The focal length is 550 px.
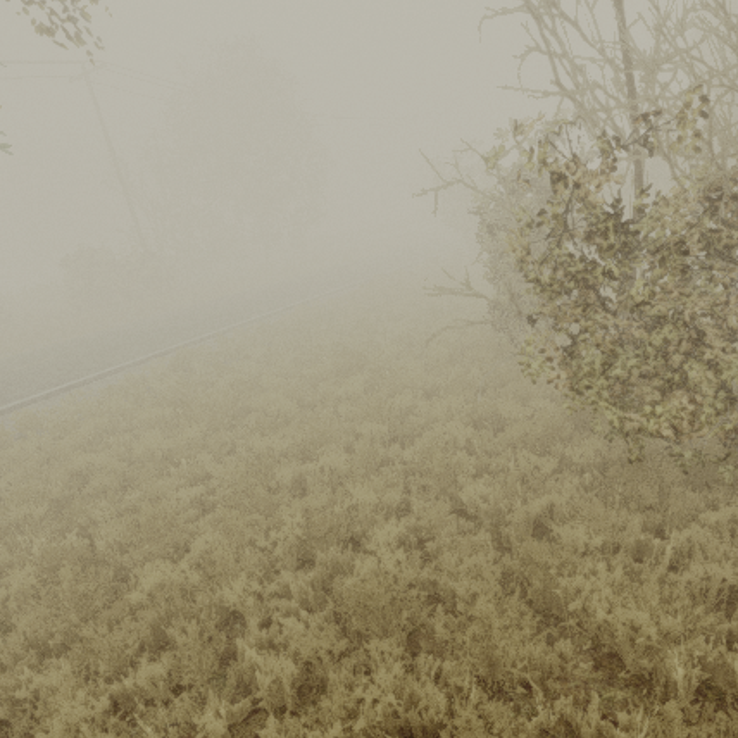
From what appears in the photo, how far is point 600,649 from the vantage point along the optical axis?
428 centimetres

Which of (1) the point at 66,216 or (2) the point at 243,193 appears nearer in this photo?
(2) the point at 243,193

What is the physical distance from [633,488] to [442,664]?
10.0 feet

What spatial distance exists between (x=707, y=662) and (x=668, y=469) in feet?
8.35

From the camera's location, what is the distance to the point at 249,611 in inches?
207

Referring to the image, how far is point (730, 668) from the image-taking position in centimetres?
363

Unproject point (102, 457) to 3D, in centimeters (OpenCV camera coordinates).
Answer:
(-417, 145, 904)

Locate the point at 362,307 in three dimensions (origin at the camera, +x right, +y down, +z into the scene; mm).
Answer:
(-119, -2041, 19626)

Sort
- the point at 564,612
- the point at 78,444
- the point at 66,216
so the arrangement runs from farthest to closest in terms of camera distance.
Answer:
the point at 66,216
the point at 78,444
the point at 564,612

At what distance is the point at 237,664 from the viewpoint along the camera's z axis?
4.74 m

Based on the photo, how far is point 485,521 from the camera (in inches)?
245

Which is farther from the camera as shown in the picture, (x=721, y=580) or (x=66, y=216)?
(x=66, y=216)

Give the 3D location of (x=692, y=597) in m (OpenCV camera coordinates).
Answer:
(2.81, 1.98, 4.38)

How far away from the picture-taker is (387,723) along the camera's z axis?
373 centimetres

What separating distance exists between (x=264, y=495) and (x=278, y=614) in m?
1.99

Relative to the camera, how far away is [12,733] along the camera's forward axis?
4.62 metres

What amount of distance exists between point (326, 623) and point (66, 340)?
2184 centimetres

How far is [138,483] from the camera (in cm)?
830

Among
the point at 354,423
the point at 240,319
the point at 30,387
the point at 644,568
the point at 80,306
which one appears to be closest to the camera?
the point at 644,568

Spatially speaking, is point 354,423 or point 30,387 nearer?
point 354,423

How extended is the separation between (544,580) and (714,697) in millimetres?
1556

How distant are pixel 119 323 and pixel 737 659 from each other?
27.9 metres
